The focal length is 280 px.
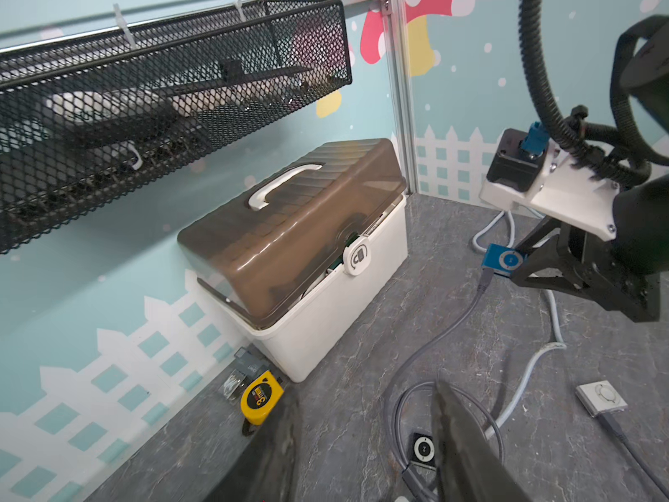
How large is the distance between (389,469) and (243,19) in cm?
54.1

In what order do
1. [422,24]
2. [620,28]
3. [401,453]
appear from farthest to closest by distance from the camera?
[422,24] > [620,28] > [401,453]

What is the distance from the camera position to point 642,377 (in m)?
0.30

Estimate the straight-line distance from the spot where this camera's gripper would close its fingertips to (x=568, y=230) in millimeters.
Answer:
209

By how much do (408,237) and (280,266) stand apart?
362mm

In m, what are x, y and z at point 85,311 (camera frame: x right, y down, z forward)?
(-0.313, 0.071, 0.393)

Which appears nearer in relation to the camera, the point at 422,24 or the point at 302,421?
the point at 302,421

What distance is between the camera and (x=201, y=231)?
0.39 metres

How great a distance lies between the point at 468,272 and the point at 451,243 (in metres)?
0.09

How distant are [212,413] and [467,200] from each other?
0.69 m

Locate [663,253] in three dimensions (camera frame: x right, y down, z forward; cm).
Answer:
(20.7, 0.2, 15.5)

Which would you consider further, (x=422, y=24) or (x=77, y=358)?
(x=422, y=24)

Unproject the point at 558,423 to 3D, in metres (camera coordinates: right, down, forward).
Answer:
(0.258, 0.185, 0.302)

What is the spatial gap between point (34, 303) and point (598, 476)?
0.64 metres

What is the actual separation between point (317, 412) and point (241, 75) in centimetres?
40.0

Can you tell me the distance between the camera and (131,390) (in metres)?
0.45

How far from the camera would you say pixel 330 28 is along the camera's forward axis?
317 millimetres

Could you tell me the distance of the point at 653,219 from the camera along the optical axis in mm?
155

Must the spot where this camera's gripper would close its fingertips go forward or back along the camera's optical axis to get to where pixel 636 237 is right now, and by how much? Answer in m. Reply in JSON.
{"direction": "forward", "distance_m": 0.068}

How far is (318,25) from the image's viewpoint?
0.31 meters

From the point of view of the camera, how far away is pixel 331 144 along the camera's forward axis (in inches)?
20.26

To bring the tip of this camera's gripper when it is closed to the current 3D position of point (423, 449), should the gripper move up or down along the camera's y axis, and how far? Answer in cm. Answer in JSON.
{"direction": "down", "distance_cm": 16.4}

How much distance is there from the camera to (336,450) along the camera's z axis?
0.35 meters

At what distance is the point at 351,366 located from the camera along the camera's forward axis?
430mm

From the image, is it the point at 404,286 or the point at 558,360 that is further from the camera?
the point at 404,286

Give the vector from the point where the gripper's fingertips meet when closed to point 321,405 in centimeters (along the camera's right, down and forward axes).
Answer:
(-2.5, 15.4, 30.5)

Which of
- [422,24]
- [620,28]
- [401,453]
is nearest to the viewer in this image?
[401,453]
